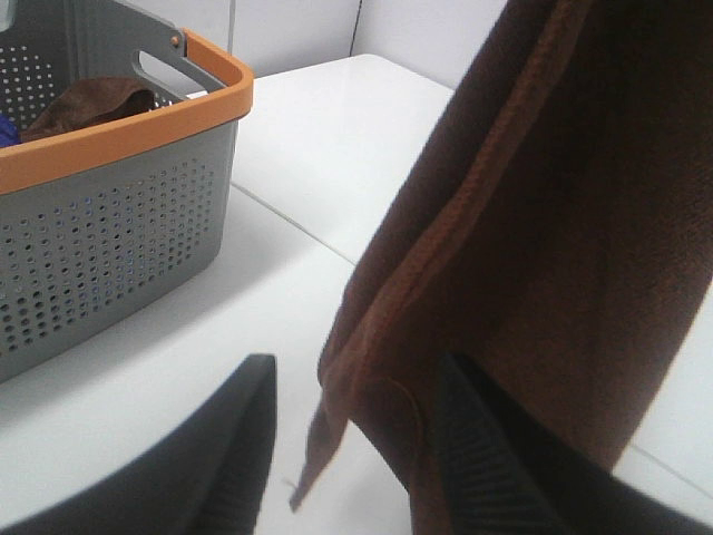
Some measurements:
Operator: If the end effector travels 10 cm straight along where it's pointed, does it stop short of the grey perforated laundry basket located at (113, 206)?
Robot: yes
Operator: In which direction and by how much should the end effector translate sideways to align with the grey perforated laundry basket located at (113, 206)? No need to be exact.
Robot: 17 cm to the left or so.
